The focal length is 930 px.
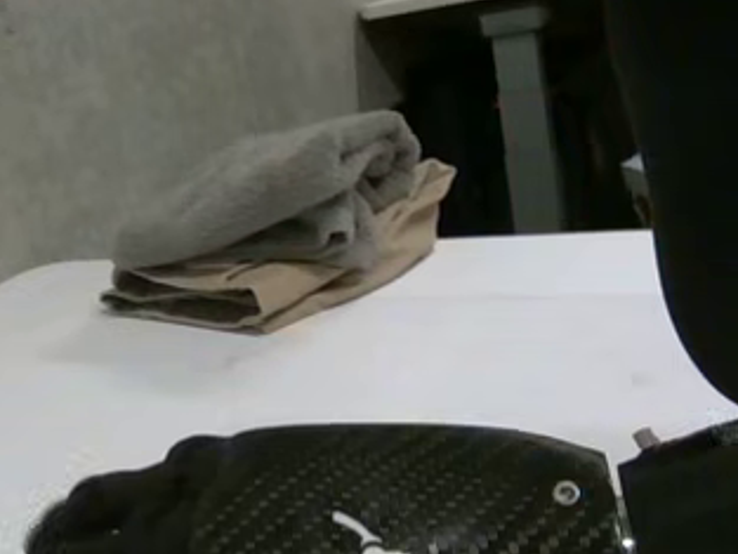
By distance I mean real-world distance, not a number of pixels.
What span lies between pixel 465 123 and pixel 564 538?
75.96 inches

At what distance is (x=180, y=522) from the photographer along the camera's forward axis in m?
0.210

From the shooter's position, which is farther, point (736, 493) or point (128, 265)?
point (128, 265)

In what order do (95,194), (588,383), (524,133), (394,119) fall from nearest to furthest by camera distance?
(588,383), (394,119), (95,194), (524,133)

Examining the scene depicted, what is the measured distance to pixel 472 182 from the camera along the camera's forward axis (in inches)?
82.83

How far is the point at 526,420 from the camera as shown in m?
0.482

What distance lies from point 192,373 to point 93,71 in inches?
23.31

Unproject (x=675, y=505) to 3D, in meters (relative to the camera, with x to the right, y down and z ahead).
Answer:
(0.060, 0.045, 0.190)

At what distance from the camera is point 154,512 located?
0.220 metres

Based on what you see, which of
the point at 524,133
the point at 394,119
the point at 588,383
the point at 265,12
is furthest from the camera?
the point at 524,133

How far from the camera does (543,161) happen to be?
185.6cm

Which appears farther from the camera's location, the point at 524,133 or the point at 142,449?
the point at 524,133

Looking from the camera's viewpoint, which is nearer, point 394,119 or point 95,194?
point 394,119

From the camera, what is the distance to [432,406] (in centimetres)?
51.2

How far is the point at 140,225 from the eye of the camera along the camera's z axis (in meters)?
0.703

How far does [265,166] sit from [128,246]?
0.144 meters

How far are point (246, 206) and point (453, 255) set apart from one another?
0.180 m

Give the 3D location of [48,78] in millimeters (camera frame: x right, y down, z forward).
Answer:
(-359, -223, 1002)

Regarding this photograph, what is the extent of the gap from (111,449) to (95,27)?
2.304 ft

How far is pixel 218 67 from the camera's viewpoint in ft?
4.335

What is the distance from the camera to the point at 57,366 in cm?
66.5

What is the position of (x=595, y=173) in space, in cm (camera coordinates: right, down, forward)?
(47.5, -22.1, 203.6)

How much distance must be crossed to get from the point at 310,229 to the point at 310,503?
45.9 centimetres
